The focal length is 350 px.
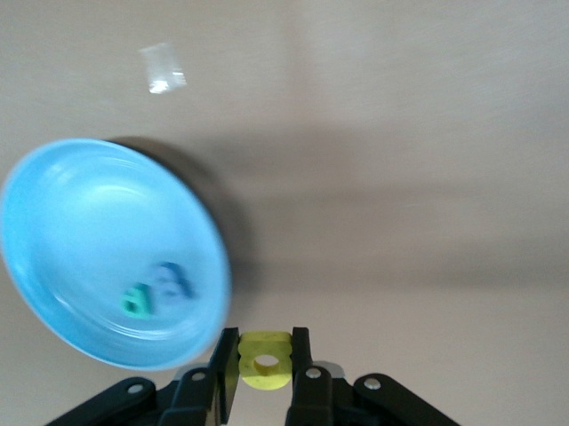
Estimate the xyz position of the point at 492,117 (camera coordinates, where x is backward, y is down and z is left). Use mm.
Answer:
(-202, -59, -122)

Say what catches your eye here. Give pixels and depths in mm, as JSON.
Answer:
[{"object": "blue plate", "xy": [62, 204], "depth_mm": 280}]

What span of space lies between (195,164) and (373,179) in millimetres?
128

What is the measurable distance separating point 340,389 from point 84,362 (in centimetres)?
33.7

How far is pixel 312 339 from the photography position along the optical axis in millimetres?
279

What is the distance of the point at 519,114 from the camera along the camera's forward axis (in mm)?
198

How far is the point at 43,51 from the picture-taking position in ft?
0.817

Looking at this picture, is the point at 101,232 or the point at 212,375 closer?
the point at 212,375

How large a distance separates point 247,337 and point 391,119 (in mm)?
155

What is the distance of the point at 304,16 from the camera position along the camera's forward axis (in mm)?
206

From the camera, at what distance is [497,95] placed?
7.79 inches

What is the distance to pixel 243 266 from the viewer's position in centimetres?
27.1

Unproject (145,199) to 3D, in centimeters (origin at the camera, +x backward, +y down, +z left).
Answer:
(-26.4, -1.4, 10.9)

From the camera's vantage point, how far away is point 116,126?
0.255 meters

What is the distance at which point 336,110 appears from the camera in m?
0.219

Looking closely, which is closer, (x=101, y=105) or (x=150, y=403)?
(x=150, y=403)

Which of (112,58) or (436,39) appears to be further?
(112,58)

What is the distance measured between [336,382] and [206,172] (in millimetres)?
176
